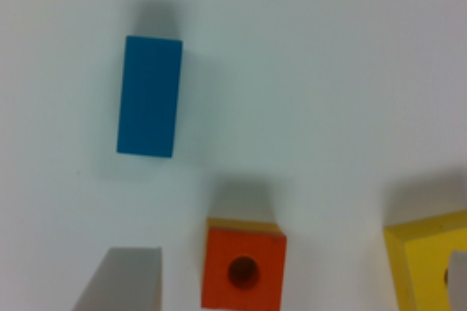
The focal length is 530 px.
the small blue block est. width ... 27mm
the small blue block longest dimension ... 60mm
